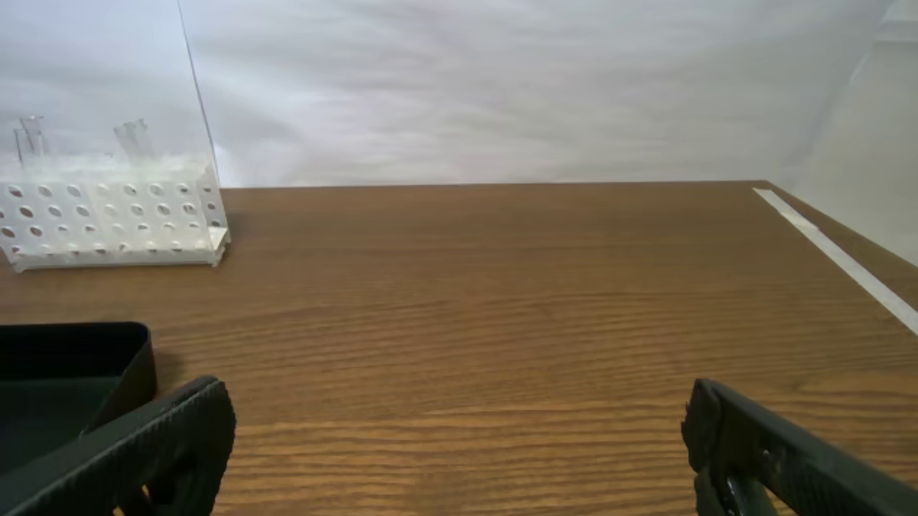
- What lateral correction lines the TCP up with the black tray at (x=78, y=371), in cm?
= left 26.6
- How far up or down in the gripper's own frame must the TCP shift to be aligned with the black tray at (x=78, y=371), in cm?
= down 14.6
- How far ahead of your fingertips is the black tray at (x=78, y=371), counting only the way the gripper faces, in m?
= 0.170
